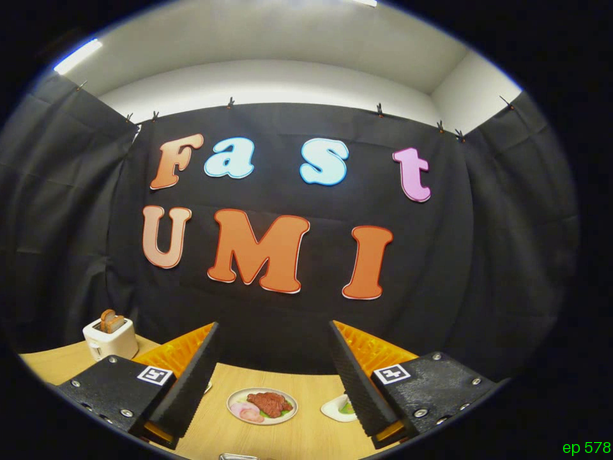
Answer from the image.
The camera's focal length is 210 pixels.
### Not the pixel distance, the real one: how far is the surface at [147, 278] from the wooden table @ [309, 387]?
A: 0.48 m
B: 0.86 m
B

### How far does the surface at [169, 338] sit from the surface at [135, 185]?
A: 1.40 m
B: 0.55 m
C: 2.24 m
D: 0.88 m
D

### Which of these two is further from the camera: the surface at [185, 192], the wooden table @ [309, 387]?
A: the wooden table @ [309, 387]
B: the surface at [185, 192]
B

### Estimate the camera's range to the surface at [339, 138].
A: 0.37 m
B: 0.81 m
B

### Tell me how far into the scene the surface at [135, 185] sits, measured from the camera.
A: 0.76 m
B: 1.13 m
A

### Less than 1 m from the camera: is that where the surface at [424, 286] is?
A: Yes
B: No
A

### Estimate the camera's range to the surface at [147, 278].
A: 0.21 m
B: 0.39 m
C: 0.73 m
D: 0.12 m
C

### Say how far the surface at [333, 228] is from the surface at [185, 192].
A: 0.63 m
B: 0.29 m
A

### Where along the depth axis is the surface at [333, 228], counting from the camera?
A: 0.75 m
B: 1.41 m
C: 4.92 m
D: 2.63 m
A

